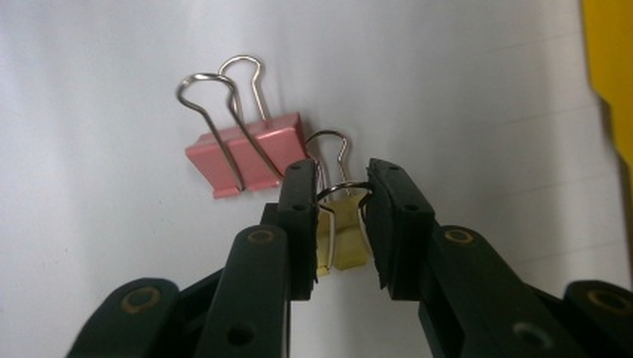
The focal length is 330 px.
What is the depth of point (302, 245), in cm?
7.4
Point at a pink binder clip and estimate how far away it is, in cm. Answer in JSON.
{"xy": [242, 154], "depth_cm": 11.8}
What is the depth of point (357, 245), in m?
0.113
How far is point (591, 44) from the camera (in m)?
0.125
